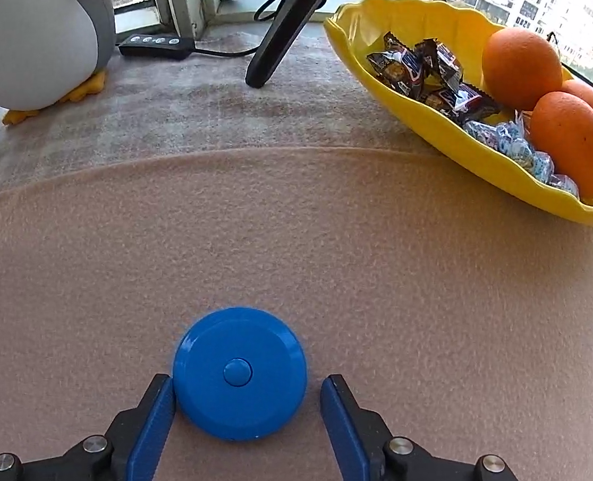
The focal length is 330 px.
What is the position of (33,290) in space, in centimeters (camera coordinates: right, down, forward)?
(-13.3, 2.0, 12.7)

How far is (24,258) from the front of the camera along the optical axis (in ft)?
0.44

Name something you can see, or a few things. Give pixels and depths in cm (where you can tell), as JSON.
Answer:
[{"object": "tripod leg", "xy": [288, 13]}, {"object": "blue round disc", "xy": [239, 372], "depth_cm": 10.7}, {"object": "yellow dish", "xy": [448, 129], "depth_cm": 12.4}]

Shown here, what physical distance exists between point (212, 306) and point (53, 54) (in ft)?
0.69

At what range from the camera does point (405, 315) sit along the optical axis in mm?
135

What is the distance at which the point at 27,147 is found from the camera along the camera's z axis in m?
0.18

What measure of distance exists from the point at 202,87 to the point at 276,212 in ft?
0.38

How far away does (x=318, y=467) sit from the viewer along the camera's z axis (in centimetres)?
10.4

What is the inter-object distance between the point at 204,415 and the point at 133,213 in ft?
0.34

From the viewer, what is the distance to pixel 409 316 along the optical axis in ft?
0.44

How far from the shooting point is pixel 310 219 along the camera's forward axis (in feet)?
0.51

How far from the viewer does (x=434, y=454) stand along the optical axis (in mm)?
108

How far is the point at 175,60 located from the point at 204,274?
18.9 cm

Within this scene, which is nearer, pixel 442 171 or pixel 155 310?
pixel 155 310

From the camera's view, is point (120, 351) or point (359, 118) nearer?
point (120, 351)

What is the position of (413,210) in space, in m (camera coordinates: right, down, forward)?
(0.060, -0.017, 0.162)

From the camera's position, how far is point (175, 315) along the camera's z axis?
5.04 inches

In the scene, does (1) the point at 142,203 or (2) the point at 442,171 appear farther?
(2) the point at 442,171
